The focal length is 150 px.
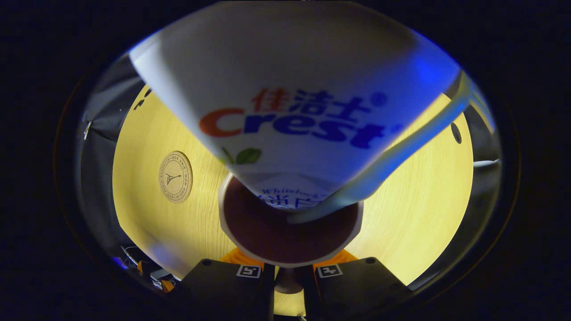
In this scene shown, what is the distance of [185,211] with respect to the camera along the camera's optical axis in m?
0.18

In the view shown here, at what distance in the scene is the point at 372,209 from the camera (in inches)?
6.16

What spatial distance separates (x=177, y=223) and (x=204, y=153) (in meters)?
0.16

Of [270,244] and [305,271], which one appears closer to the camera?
[305,271]

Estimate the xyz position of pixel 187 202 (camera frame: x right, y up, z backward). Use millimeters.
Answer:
(-159, -70, -184)

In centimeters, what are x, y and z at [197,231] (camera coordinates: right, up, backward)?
(-14.5, -12.4, -17.8)

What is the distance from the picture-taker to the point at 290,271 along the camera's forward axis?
0.229 ft

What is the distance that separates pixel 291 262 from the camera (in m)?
0.07

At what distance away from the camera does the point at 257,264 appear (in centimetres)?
7.1

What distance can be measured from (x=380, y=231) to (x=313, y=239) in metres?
0.14

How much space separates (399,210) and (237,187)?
0.21m

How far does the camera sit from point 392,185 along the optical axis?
156 mm

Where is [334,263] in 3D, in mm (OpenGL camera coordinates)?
(31, -73, -68)

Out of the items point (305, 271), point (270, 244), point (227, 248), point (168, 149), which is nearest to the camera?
point (305, 271)

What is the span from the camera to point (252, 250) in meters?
0.07

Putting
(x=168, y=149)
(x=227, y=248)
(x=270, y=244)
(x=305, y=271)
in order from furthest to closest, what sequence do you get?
1. (x=168, y=149)
2. (x=227, y=248)
3. (x=270, y=244)
4. (x=305, y=271)

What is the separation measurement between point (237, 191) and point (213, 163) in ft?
0.39

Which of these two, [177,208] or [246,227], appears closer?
[246,227]

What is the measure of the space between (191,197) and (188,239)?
3.88 inches

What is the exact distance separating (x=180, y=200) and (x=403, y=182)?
35.0 cm

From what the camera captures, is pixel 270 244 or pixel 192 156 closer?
pixel 270 244

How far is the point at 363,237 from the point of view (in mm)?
153

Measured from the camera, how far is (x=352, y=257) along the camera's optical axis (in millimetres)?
71
